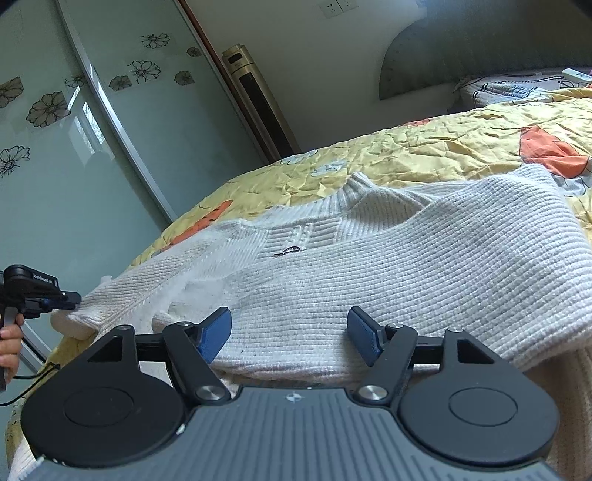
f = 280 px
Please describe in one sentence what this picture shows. A white ribbed garment lies on a bed with a yellow patterned cover, with a gripper in the foreground and a hand holding a black device at the left.
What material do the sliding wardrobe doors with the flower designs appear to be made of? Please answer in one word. Glass
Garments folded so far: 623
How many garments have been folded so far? So far, 623 garments have been folded.
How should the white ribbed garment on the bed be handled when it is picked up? It should be grasped gently and lifted without pulling hard, so that the fabric does not stretch or snag.
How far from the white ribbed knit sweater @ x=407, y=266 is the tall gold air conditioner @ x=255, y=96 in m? Going straight from the tall gold air conditioner @ x=255, y=96 to the white ribbed knit sweater @ x=407, y=266 covers 1.237 metres.
